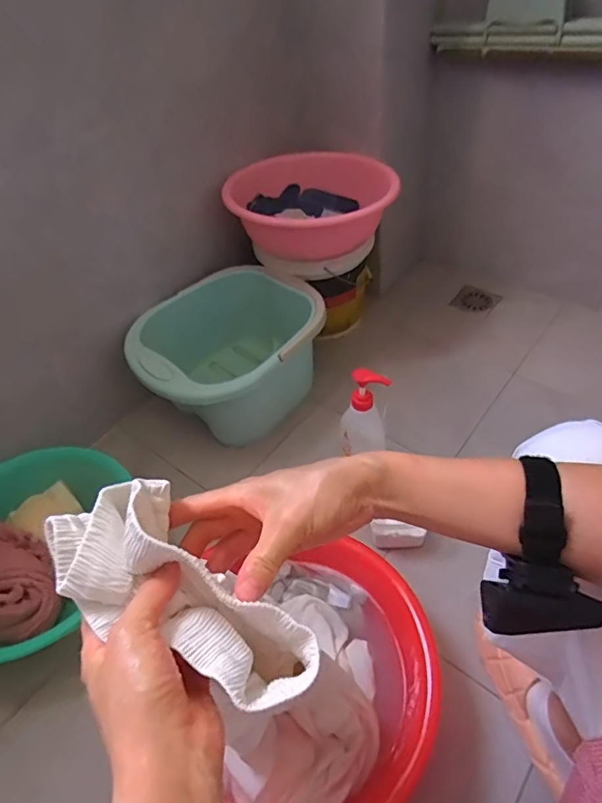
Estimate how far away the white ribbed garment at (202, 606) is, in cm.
32.5
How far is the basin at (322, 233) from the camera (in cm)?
109.9
